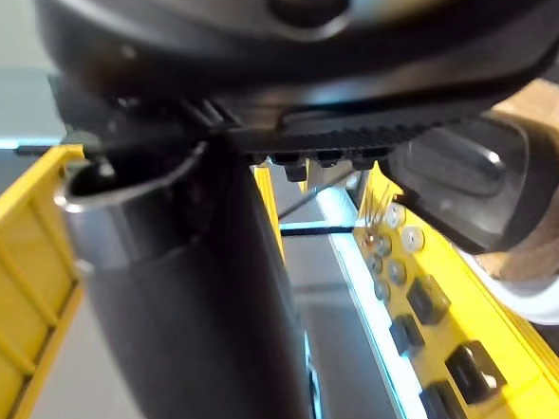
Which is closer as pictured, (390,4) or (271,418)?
(390,4)

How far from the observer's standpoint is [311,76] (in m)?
0.055

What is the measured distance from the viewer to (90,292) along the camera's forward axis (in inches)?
2.30

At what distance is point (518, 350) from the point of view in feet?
1.856

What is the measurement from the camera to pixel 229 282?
6.2 cm

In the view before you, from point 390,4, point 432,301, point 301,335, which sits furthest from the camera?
point 432,301

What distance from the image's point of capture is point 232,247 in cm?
6.3

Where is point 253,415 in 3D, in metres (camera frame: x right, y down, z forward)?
(-0.006, 0.049, 0.068)

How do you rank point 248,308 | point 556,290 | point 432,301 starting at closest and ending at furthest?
point 248,308 < point 556,290 < point 432,301

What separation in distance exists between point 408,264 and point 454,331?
23.0cm

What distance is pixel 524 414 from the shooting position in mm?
547

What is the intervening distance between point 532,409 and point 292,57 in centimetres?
80.0

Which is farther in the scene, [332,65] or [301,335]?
[301,335]

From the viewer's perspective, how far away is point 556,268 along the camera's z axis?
0.238 m

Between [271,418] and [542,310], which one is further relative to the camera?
[542,310]

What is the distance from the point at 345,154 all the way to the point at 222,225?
1.87 inches

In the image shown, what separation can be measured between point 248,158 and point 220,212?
0.071ft

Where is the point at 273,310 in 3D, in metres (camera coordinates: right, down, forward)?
(-0.001, 0.026, 0.073)

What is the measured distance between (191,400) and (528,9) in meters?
0.098

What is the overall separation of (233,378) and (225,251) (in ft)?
0.096

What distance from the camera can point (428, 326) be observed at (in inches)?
32.24

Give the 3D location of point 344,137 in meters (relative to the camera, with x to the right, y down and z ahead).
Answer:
(0.015, -0.017, 0.069)

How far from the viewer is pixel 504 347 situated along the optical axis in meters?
0.595
